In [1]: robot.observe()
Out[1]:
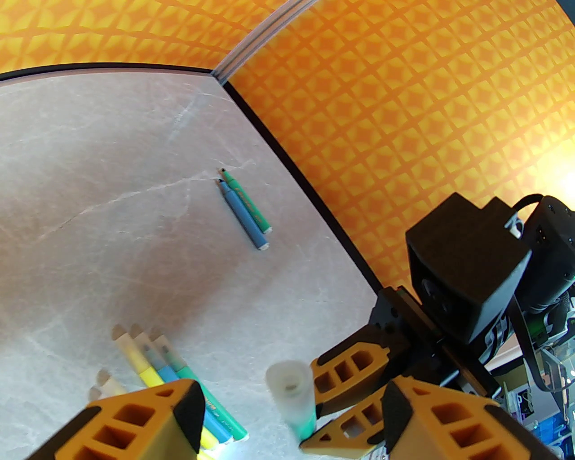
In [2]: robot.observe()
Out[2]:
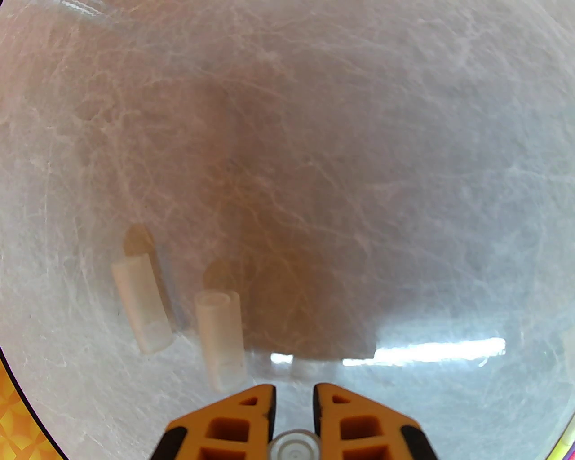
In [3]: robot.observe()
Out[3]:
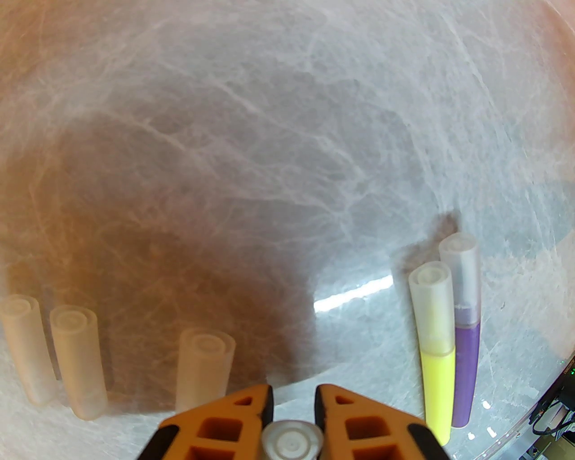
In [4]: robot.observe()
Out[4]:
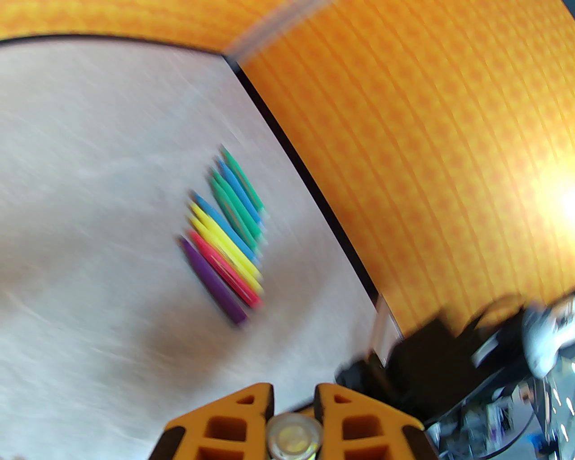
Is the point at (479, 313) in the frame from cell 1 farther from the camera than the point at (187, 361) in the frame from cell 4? No
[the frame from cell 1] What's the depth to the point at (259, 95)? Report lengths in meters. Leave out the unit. 0.685
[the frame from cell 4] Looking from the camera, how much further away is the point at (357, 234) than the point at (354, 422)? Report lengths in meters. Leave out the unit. 0.662
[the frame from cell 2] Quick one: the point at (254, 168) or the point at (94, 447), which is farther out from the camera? point at (94, 447)
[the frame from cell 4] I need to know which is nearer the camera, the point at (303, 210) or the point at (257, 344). point at (257, 344)
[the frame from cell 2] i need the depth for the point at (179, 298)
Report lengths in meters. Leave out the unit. 0.107
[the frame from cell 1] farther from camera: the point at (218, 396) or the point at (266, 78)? point at (266, 78)
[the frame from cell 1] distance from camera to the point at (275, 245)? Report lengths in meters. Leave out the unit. 0.470
